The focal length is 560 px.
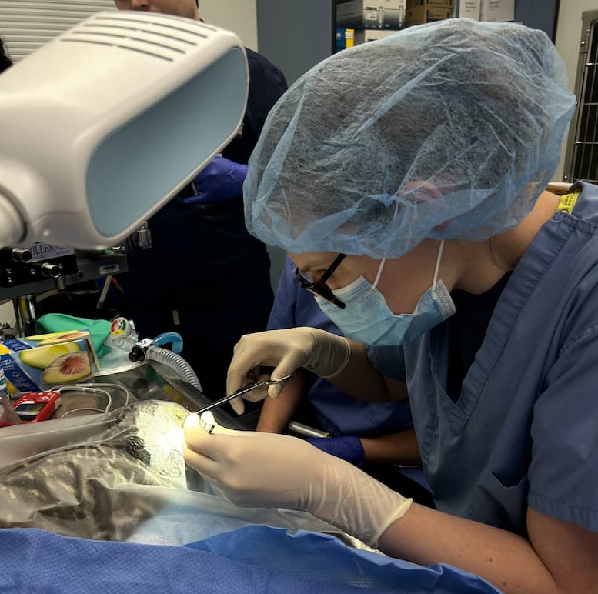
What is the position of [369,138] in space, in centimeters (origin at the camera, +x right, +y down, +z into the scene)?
(9, -21, 75)

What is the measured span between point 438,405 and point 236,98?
0.76 m

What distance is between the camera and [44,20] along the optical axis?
313cm

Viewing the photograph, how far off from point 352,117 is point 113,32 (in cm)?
41

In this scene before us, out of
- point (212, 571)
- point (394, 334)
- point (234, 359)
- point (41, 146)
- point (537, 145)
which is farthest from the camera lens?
point (234, 359)

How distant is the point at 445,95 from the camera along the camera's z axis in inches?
29.6

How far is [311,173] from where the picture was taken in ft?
2.59

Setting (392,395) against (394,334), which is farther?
(392,395)

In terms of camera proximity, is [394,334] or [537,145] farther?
[394,334]

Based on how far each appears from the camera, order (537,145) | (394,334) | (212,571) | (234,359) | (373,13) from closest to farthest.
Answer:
1. (212,571)
2. (537,145)
3. (394,334)
4. (234,359)
5. (373,13)

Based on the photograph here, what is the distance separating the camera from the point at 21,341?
1292 mm

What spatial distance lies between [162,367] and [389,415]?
609 mm

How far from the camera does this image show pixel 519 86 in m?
0.77

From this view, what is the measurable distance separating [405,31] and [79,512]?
2.69 ft

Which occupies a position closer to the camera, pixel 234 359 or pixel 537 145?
pixel 537 145

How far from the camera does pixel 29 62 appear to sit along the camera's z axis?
393mm

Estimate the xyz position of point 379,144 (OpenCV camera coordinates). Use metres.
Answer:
(0.11, -0.21, 0.76)

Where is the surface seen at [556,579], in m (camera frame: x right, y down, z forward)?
(0.34, 0.38, 0.75)

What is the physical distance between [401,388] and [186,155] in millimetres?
1148

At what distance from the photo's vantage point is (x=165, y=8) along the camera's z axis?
6.11ft

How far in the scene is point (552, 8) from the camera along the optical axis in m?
3.40

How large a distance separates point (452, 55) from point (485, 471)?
25.0 inches

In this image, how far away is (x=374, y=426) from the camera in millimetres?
1528
